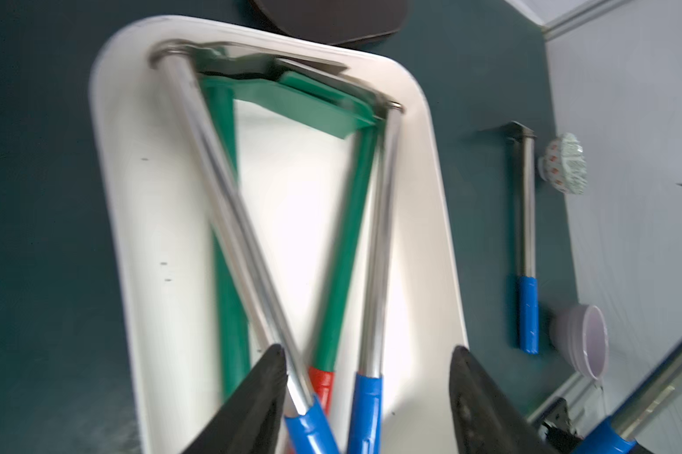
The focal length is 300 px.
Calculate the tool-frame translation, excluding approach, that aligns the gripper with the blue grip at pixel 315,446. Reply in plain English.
The alignment correction needed for the blue grip at pixel 315,446 in the gripper's own frame is 3.5 centimeters left and 14.1 centimeters down.
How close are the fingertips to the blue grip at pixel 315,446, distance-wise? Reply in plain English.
The blue grip at pixel 315,446 lies roughly 15.2 centimeters from the fingertips.
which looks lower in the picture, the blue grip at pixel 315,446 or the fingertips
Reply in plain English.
In the picture, the blue grip at pixel 315,446 appears lower than the fingertips.
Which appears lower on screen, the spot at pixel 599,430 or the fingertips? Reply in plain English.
In the picture, the spot at pixel 599,430 appears lower than the fingertips.
